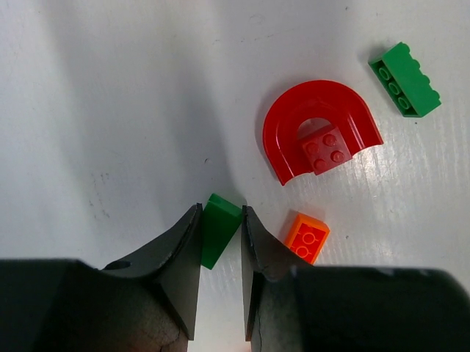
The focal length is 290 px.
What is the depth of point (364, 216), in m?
0.149
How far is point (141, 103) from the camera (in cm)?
14.6
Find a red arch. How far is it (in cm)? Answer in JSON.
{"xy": [325, 99], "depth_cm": 12.3}
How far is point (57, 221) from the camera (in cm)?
16.6
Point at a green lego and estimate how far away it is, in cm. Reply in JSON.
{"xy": [397, 70], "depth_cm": 12.0}
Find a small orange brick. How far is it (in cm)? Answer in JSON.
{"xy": [309, 232], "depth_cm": 14.3}
